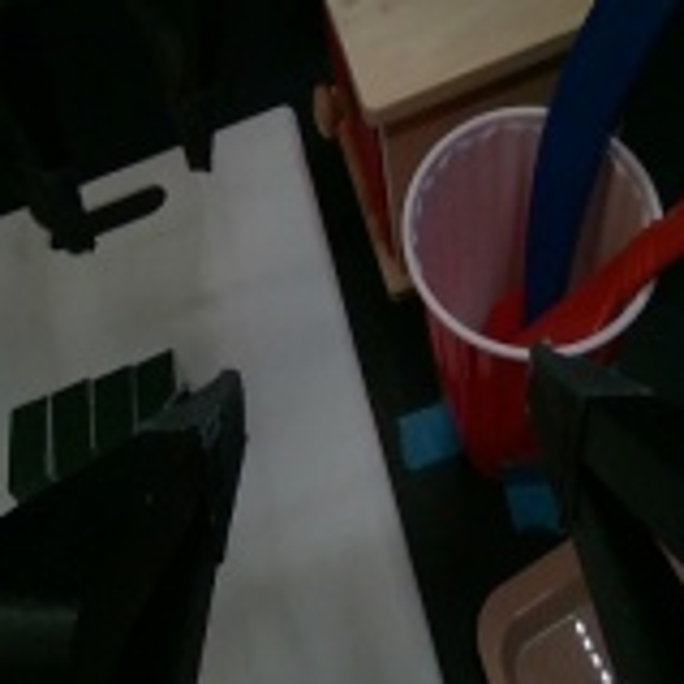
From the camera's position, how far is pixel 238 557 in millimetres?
334

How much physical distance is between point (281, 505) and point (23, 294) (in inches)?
8.41

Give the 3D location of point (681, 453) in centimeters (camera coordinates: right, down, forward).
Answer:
(4.8, 1.2, 9.4)

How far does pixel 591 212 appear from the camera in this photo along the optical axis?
0.950 ft

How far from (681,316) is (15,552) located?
1.179 feet

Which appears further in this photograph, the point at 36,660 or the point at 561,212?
the point at 561,212

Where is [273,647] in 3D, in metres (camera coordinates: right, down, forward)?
(-0.031, 0.104, 0.312)

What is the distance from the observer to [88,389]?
0.34 metres

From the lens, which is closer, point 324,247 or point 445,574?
point 445,574

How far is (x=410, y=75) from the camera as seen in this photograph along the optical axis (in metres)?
0.31

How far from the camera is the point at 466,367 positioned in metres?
0.26

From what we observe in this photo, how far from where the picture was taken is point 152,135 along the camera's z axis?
49.5 cm

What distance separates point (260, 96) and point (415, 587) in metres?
0.30

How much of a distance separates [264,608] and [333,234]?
0.18 meters

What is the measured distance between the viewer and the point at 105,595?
7.9 centimetres

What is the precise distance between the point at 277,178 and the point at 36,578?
0.39 metres

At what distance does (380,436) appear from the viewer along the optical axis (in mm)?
356

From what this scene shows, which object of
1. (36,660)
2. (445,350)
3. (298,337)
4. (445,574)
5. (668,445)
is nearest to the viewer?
(36,660)

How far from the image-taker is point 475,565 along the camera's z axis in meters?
0.32

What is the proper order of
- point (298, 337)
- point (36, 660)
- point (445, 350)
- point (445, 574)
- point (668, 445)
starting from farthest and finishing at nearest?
point (298, 337), point (445, 574), point (445, 350), point (668, 445), point (36, 660)

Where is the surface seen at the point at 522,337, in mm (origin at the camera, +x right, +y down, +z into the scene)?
(82, -2, 305)
